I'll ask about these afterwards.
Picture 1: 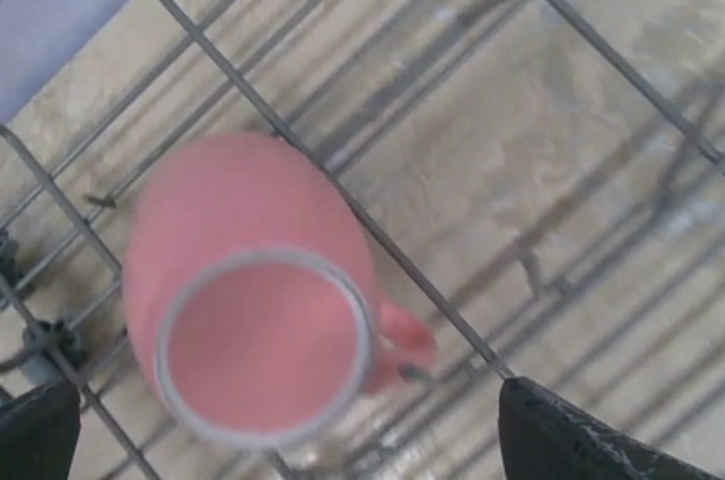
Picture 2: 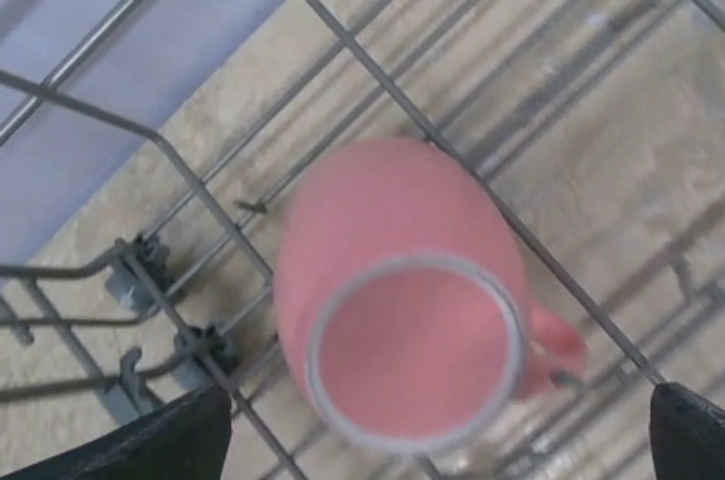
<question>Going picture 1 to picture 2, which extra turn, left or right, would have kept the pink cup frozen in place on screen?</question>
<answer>right</answer>
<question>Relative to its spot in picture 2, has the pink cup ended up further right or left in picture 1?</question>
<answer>left</answer>
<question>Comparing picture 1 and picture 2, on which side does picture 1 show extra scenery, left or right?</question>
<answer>right</answer>
